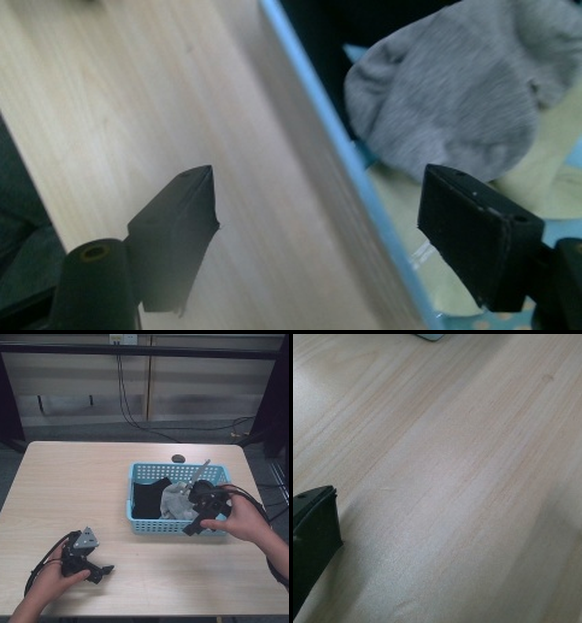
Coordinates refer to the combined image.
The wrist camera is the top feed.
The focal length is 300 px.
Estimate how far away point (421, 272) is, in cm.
19.6
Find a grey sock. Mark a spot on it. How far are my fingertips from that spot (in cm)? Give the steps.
Where the fingertips would meet: pixel (313, 181), depth ≈ 11.2 cm
Grey sock: pixel (449, 109), depth ≈ 16.9 cm
Ahead = object depth - fingertip depth = 16.9 - 11.2 = 5.7 cm
Right of the fingertips ≈ 8.2 cm
Down from the fingertips ≈ -3.8 cm
Straight-line distance = √(ahead² + right² + down²) = √(5.7² + 8.2² + (-3.8)²) = 10.7 cm
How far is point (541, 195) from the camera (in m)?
0.183
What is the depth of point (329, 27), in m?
0.204
